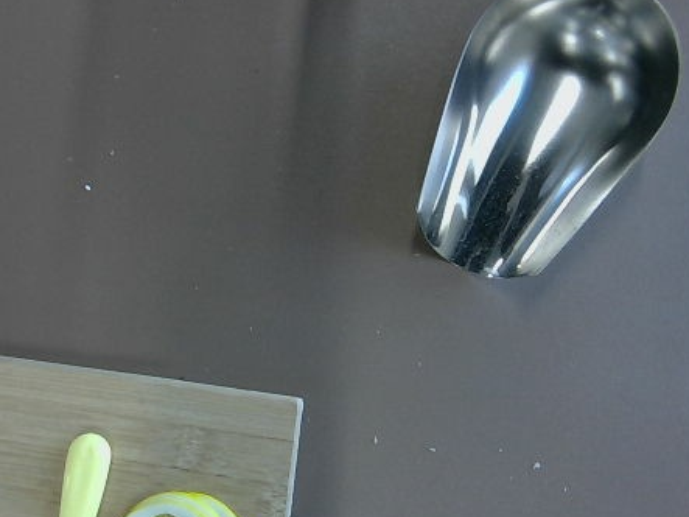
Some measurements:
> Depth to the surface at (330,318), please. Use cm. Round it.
38 centimeters
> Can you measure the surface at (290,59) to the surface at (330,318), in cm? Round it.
14 centimeters
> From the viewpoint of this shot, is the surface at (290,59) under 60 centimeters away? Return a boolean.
true
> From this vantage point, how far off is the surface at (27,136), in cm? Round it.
39 centimeters
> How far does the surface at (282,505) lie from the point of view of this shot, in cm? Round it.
36 centimeters
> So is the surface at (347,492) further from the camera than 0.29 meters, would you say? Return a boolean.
true
